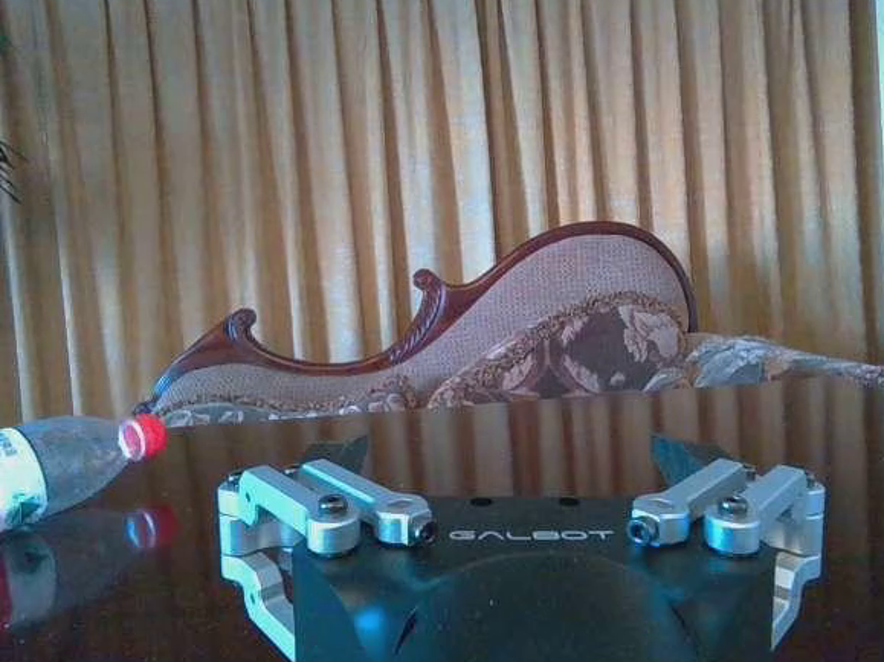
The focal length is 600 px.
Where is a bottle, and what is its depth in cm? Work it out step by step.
Pixel: (58, 459)
Endpoints: (60, 417), (88, 496)
Size in pixels = sqrt((88 - 60)^2 + (496 - 417)^2) = 84 px
True size ≈ 5.7 cm
Depth = focal length * true size / size in pixels = 600 * 5.7 / 84 = 40.7 cm
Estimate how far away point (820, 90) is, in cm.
237.3
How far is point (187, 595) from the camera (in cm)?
28.1
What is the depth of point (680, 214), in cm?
237.2
